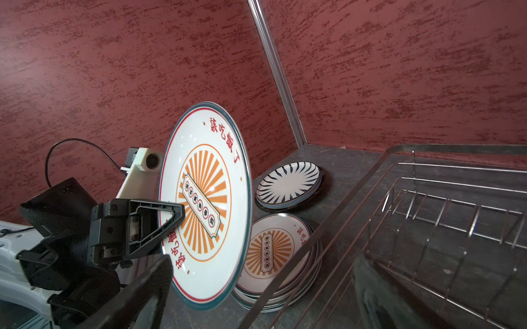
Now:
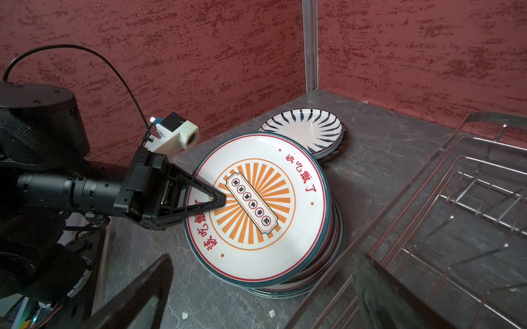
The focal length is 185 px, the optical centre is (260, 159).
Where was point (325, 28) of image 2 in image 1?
[299, 101]
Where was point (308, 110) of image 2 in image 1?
[295, 163]
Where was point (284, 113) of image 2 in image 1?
[277, 169]
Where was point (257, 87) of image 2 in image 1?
[256, 153]
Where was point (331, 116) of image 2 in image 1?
[312, 165]
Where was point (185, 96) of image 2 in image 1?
hidden
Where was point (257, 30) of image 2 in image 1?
[248, 114]
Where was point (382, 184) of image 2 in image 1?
[354, 211]
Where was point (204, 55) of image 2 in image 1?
hidden
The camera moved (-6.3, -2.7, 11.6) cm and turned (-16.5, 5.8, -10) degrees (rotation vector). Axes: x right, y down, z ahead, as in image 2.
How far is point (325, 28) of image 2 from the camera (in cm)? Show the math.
Same point in image 1: (299, 101)
Lens distortion: small, but non-square pixels can throw off triangulation
Estimated depth ≈ 60.1 cm
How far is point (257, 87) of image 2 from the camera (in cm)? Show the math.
Same point in image 1: (256, 153)
Lens distortion: small
Without the rotation = (256, 153) rotated by (16.5, -5.8, 10) degrees = (242, 95)
Disparity in x = 242 − 257 = -15 px
Pixels from centre = 242 − 260 = -18 px
Depth = (focal length × move right − pixels from centre × move ahead) / disparity = (185 × (-6.3) − (-18) × 11.6) / (-15) = (-1165.5 − (-208.8)) / (-15) = -956.7 / (-15) = 63.8 cm
